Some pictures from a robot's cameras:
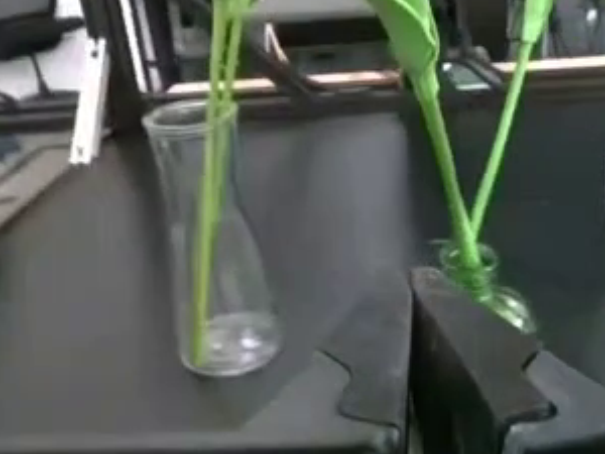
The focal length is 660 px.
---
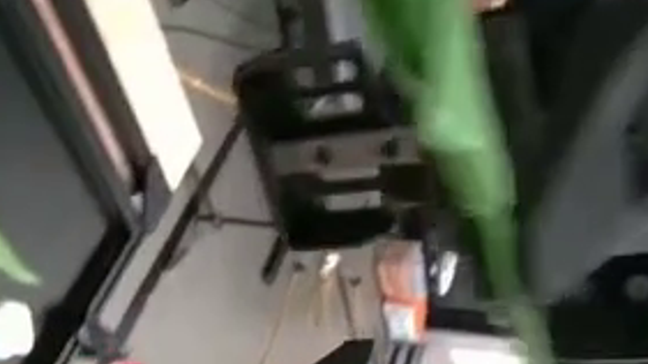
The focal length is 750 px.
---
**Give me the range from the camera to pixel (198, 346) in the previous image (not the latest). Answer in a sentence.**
The estimated depth of pixel (198, 346) in the previous image (not the latest) from the camera is 37.4 centimetres.

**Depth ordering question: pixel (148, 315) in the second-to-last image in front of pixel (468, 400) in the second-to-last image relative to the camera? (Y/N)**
N

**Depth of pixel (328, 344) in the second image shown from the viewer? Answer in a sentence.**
Measured from the camera, pixel (328, 344) in the second image shown is 449.7 centimetres away.

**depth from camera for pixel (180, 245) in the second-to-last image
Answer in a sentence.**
From where the picture was taken, pixel (180, 245) in the second-to-last image is about 35.7 centimetres away.

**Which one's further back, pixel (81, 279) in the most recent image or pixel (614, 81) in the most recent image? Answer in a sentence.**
Between pixel (81, 279) in the most recent image and pixel (614, 81) in the most recent image, the one lying at greater depth is pixel (81, 279) in the most recent image.

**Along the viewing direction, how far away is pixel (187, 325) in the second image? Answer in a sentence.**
The picture puts pixel (187, 325) in the second image at a depth of 287.0 centimetres.

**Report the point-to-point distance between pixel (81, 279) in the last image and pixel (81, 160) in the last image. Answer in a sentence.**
The actual distance between pixel (81, 279) in the last image and pixel (81, 160) in the last image is close to 11.3 centimetres.

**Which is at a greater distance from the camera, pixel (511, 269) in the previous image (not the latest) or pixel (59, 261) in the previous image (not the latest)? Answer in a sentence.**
Of pixel (511, 269) in the previous image (not the latest) and pixel (59, 261) in the previous image (not the latest), the more distant from the viewpoint is pixel (59, 261) in the previous image (not the latest).

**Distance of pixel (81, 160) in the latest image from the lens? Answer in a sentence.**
Pixel (81, 160) in the latest image sits 75.4 centimetres from the camera.

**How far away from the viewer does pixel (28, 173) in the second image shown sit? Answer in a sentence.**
The range from the camera to pixel (28, 173) in the second image shown is 68.7 centimetres.

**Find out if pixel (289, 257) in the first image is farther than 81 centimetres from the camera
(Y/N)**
N

